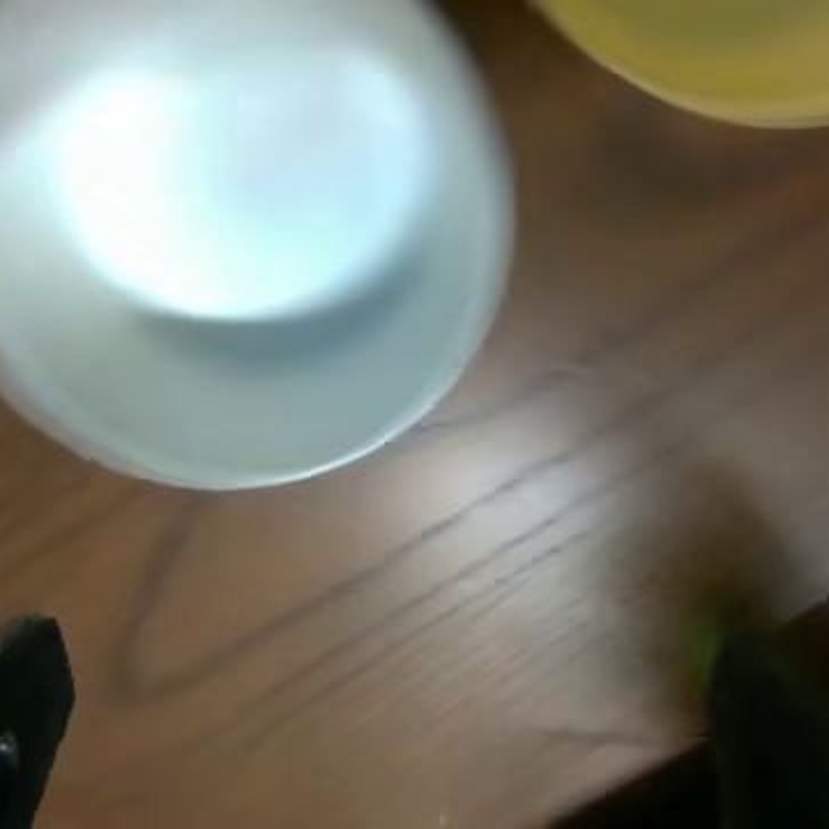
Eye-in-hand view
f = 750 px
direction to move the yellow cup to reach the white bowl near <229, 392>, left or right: left
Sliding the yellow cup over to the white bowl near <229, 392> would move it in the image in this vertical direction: down.
